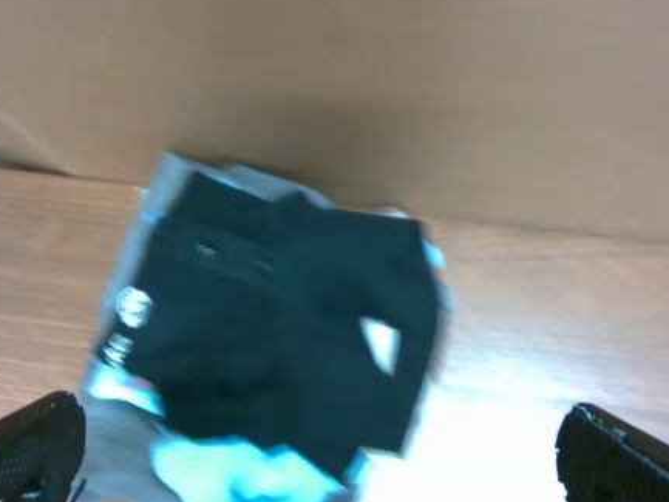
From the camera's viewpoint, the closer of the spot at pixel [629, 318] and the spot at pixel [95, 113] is the spot at pixel [95, 113].
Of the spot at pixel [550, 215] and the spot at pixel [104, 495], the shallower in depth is the spot at pixel [104, 495].
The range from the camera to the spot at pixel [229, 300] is 330 mm.
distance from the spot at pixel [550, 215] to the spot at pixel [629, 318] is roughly 119 mm
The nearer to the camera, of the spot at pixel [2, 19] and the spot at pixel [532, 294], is the spot at pixel [2, 19].
